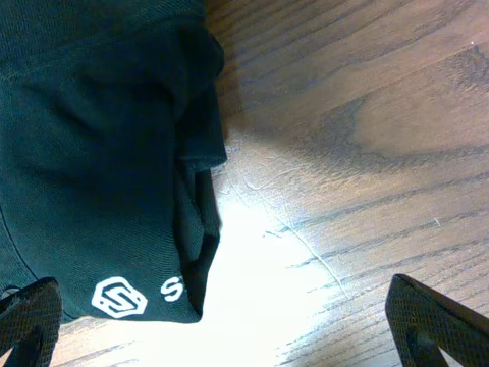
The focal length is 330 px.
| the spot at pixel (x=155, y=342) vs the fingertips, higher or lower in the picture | lower |
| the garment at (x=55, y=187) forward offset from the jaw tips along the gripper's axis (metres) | 0.043 |
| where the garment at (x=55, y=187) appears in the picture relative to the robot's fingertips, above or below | above |
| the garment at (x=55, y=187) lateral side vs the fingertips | left |
